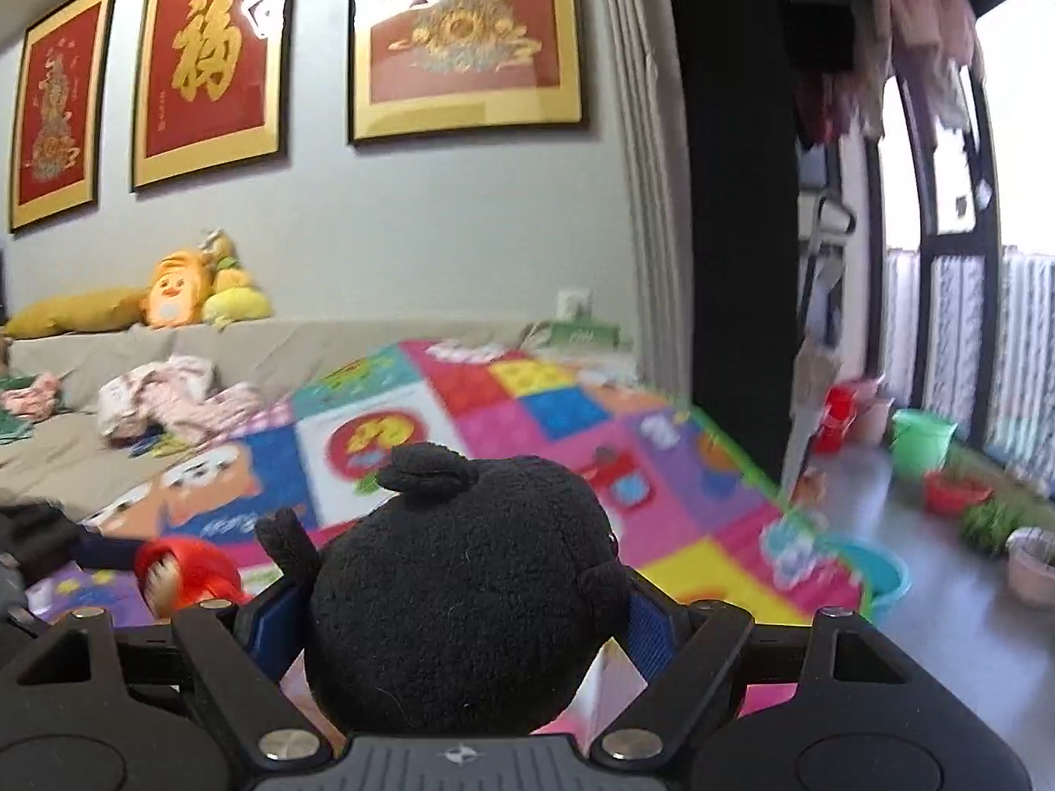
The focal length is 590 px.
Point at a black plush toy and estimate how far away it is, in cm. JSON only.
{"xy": [462, 596], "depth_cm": 10.1}
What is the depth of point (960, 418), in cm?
205.2
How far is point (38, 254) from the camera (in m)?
1.911
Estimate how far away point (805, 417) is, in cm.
137.0
